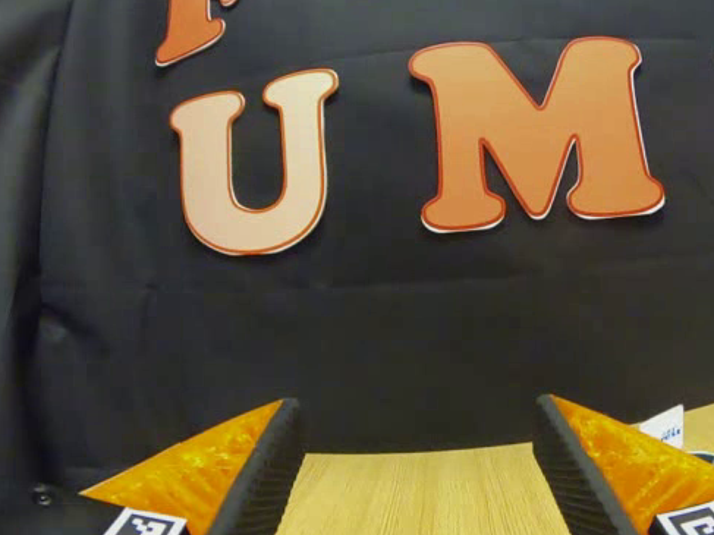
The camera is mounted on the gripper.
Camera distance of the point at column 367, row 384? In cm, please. Estimated at 55.9cm.
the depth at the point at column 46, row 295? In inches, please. Roughly 26.4in.
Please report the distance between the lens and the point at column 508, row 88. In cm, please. The camera is 50.1cm from the point at column 508, row 88.
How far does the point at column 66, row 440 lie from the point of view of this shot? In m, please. I'd say 0.656m.
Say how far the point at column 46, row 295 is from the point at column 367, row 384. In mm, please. It comes to 558mm.
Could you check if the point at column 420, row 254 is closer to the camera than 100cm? Yes
